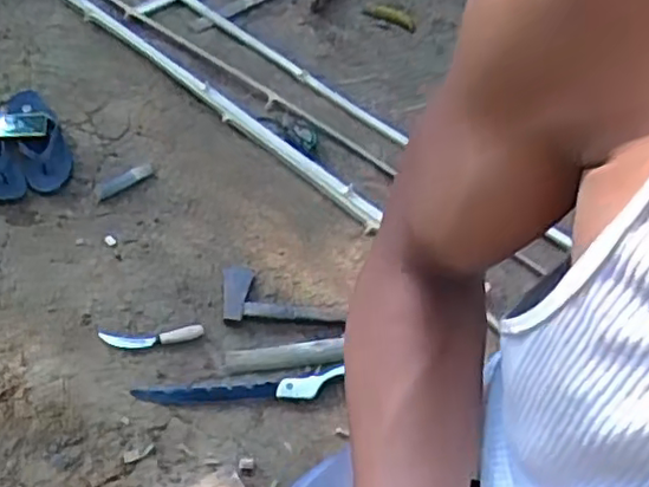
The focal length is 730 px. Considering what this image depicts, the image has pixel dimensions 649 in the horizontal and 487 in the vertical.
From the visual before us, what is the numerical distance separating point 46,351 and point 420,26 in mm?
1285

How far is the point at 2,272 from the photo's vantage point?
4.751ft

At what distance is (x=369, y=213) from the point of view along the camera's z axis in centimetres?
169.2

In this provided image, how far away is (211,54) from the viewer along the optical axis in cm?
182.9

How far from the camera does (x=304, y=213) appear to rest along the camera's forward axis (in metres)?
1.632

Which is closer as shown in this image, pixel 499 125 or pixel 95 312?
pixel 499 125

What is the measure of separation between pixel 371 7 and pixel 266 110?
18.37 inches

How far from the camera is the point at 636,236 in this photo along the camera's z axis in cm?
25.0

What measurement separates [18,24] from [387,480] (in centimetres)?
177.7

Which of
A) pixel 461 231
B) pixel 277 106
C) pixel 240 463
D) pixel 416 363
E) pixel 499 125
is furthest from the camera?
pixel 277 106

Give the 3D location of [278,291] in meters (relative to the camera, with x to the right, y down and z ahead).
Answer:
(-0.098, 0.100, 1.516)

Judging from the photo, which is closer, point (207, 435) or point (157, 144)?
point (207, 435)

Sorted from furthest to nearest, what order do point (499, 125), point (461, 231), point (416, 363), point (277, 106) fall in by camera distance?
point (277, 106)
point (416, 363)
point (461, 231)
point (499, 125)

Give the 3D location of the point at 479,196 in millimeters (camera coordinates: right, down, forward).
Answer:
(67, -20, 335)

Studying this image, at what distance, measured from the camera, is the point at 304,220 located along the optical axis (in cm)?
162.4

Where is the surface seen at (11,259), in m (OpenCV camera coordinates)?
(-0.665, 0.032, 1.474)

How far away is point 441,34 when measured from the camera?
6.537 feet

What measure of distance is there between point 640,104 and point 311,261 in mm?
1327

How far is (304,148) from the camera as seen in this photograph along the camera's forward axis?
1713mm

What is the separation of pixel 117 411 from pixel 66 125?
708 millimetres

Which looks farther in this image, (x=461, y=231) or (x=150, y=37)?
(x=150, y=37)

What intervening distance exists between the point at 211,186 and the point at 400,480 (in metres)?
1.255

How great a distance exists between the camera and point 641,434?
0.906ft
